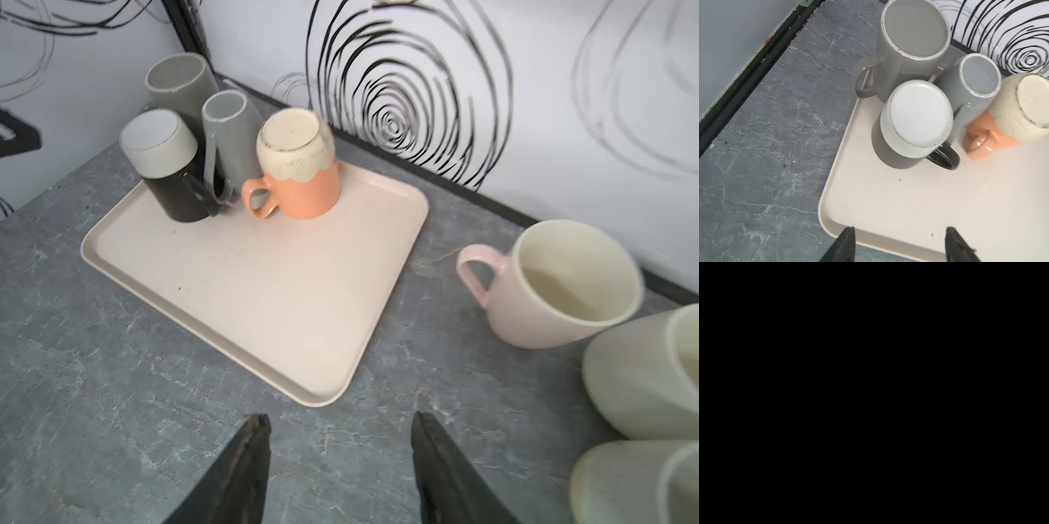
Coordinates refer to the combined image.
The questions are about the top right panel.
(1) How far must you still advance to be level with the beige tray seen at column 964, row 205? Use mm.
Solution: 128 mm
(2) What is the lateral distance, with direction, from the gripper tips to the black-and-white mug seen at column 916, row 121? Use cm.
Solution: 1.7 cm to the right
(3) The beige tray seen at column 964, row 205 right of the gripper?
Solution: yes
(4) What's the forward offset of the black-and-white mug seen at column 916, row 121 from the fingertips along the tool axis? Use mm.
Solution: 95 mm
